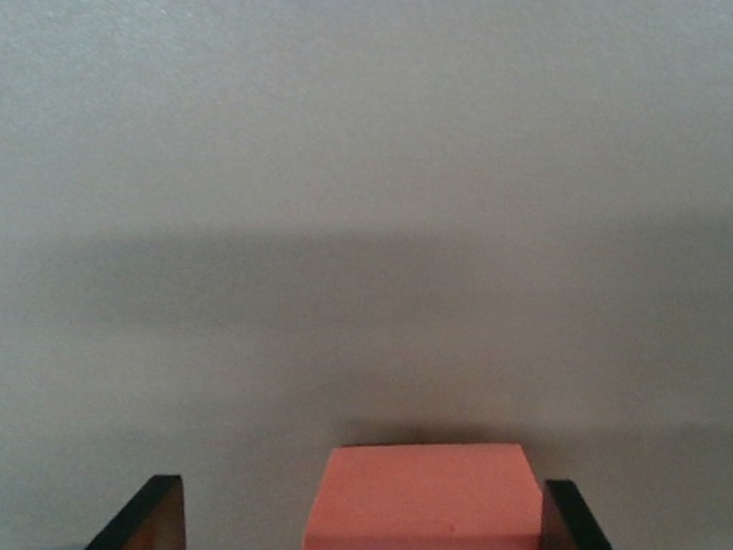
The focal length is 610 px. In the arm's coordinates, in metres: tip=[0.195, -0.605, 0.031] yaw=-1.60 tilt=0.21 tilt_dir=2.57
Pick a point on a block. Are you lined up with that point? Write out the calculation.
Block: at (423, 533)
Where the gripper would land: (363, 510)
Gap right in the image ≈ 0.018 m
Gap up in the image ≈ 0.007 m, ignoring height (the point only appears below the landing spot because of the viewpoint)
Image right, in the arm's axes = (cos(yaw), sin(yaw)) = (cos(-1.60), sin(-1.60)) = (-0.029, -1.000)
Image up, in the arm's axes = (-sin(yaw), cos(yaw)) = (1.000, -0.029)
Move = gap right × image right + gap up × image up = 0.018 × (-0.029, -1.000) + 0.007 × (1.000, -0.029) = (0.006, -0.018) m
New position = tip + move = (0.195, -0.605) + (0.006, -0.018) = (0.201, -0.623) m
Distance to move = √(0.006² + (-0.018)²) = 0.019 m
Lined up (within 0.02 m)? 0.019 < 0.02, so yes
